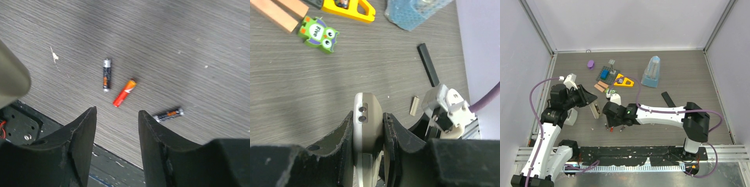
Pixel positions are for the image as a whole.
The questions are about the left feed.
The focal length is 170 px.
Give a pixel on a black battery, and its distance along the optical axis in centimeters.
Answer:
(107, 74), 21.6 centimeters

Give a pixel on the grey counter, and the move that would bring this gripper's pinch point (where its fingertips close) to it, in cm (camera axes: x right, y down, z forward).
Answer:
(207, 39), offset (9.8, -7.7, 3.7)

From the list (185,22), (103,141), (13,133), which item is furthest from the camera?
(13,133)

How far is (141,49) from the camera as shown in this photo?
20.5 cm

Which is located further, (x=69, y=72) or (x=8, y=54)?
(x=69, y=72)

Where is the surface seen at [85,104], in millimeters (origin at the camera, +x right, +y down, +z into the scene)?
(-58, 16, 247)

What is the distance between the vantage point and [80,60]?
228mm

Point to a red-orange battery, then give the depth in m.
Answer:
(124, 92), 0.218 m

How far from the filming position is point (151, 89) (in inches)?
8.55

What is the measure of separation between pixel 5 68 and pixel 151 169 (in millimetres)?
88

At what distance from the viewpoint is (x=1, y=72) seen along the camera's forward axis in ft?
0.24

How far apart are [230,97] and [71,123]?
0.18 meters

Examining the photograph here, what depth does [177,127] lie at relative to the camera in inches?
8.81

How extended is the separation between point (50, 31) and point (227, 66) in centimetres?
22.5

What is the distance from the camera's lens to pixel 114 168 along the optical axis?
268 millimetres

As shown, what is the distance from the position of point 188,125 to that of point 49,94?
20.6 centimetres

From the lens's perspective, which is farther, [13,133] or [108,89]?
[13,133]

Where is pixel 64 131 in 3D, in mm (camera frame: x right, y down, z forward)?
(-33, 21, 90)

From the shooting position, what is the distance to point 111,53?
0.22 metres

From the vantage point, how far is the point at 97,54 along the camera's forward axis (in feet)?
0.72
